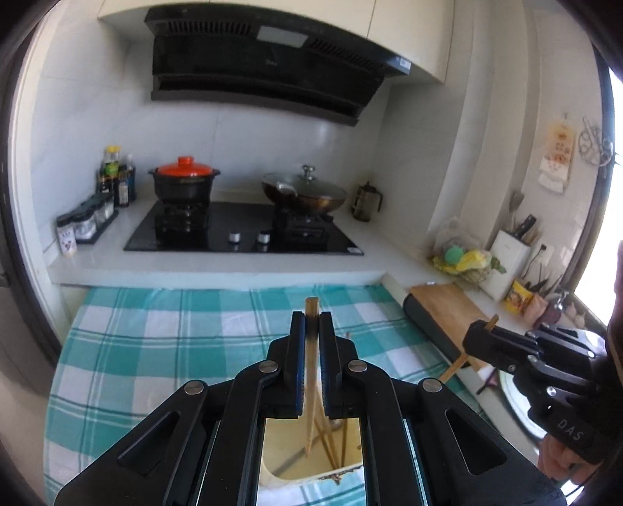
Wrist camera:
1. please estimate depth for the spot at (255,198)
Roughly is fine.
about 1.04m
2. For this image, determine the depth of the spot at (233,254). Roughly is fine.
about 0.63m
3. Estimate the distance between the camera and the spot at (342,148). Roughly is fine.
about 1.07m
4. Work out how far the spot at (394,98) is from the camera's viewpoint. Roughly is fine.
about 0.94m
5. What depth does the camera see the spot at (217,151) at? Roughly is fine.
about 0.90m
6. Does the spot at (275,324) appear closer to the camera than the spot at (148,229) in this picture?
yes
